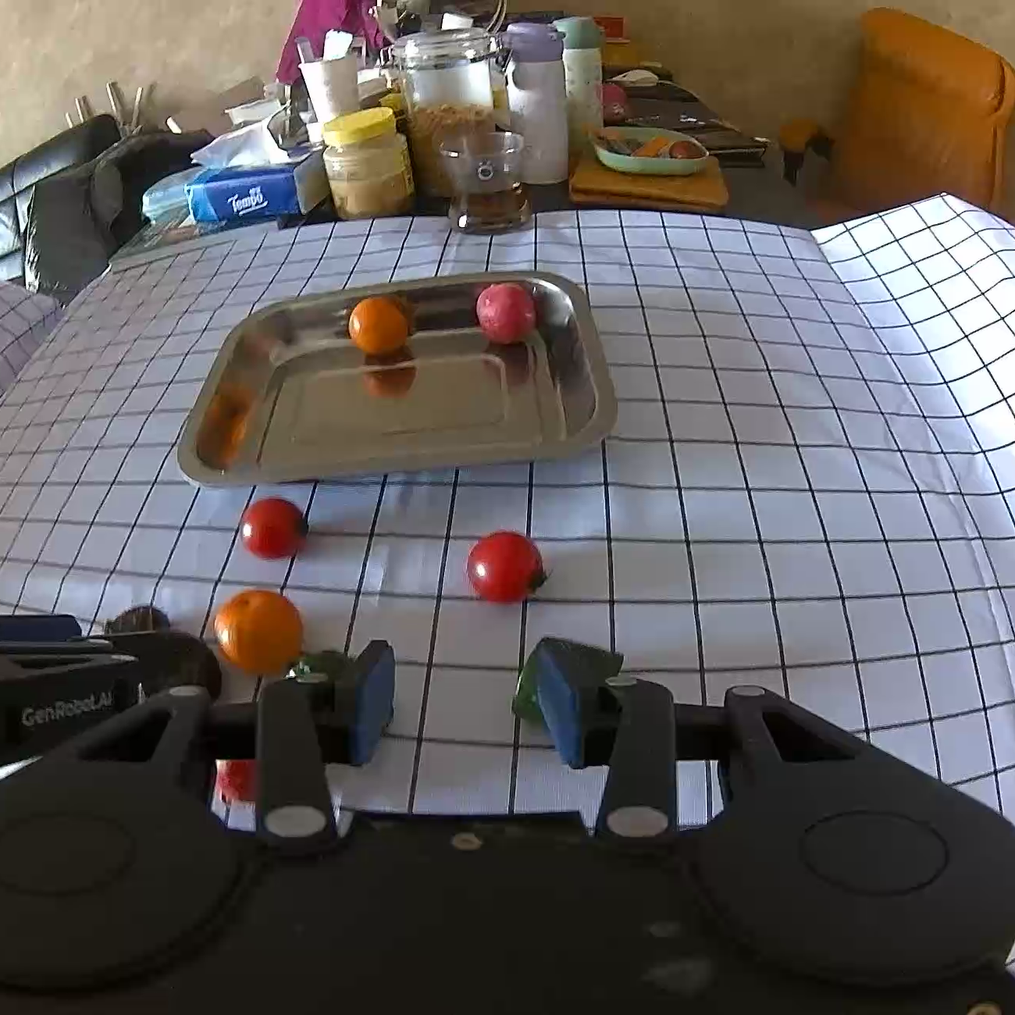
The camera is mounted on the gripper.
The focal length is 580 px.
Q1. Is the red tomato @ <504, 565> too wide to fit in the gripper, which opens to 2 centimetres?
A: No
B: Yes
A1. B: Yes

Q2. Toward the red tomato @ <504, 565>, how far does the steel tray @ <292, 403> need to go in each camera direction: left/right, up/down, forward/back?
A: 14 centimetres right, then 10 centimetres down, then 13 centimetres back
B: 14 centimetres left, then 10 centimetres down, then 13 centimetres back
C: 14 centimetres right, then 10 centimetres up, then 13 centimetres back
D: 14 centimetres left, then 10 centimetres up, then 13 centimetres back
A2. A: 14 centimetres right, then 10 centimetres down, then 13 centimetres back

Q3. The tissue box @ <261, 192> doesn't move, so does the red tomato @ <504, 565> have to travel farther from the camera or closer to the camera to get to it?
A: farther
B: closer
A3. A: farther

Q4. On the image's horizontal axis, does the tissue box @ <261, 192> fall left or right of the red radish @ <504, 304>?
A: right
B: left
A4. B: left

